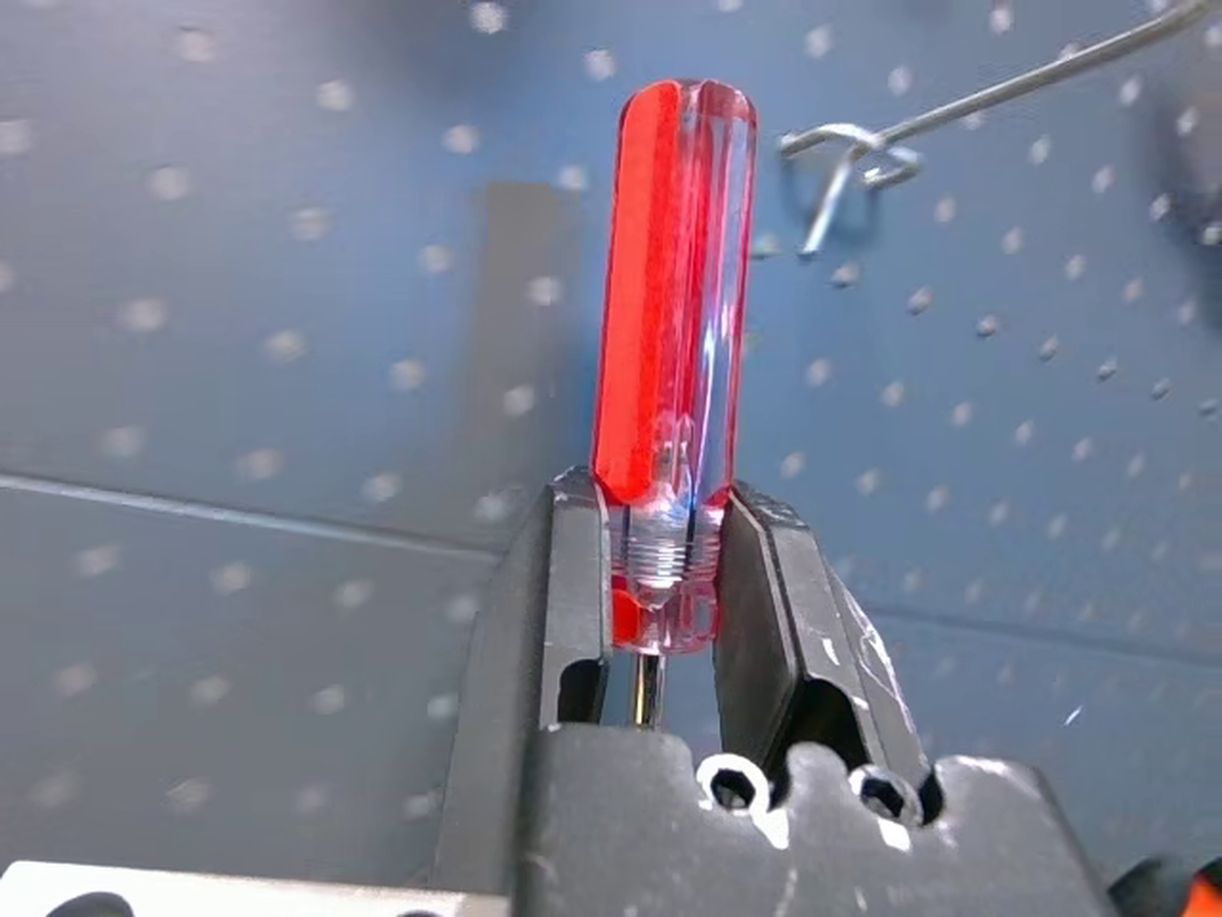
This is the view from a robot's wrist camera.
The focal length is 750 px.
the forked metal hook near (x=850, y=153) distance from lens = 18.5 centimeters
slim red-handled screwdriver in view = yes
